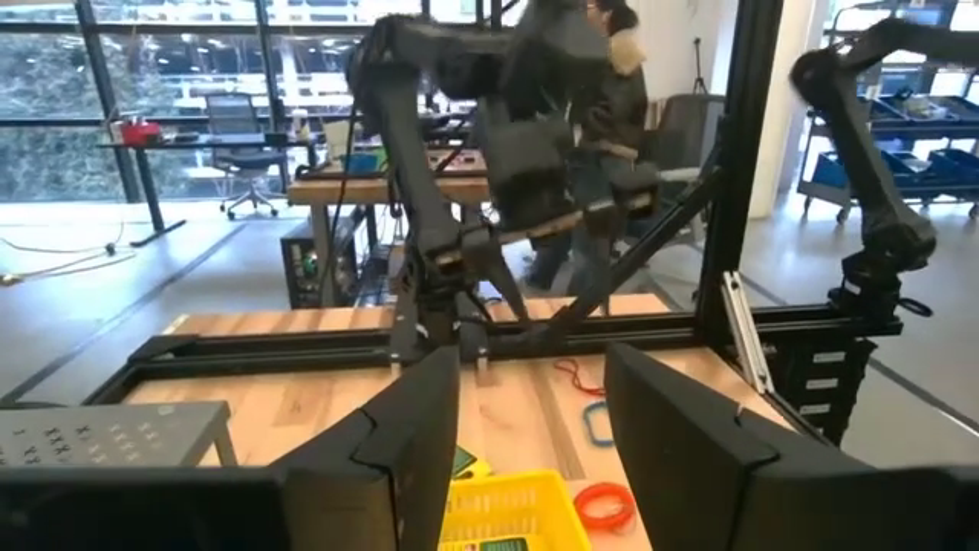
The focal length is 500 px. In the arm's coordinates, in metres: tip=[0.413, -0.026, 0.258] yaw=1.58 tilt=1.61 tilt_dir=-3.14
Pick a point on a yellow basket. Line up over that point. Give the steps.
Yellow basket: pixel (508, 510)
Where the gripper would land: below the picture
Error right in the picture ≈ -0.003 m
Error up in the picture ≈ 0.202 m
Picture right, in the arm's axes = (cos(yaw), sin(yaw)) = (cos(1.58), sin(1.58)) = (-0.009, 1.000)
Picture up, in the arm's axes = (-sin(yaw), cos(yaw)) = (-1.000, -0.009)
Move = error right × picture right + error up × picture up = -0.003 × (-0.009, 1.000) + 0.202 × (-1.000, -0.009) = (-0.202, -0.005) m
New position = tip + move = (0.413, -0.026) + (-0.202, -0.005) = (0.211, -0.031) m
Length of the move = √((-0.202)² + (-0.005)²) = 0.202 m
Already lined up (within 0.02 m)? 0.202 ≥ 0.02, so no
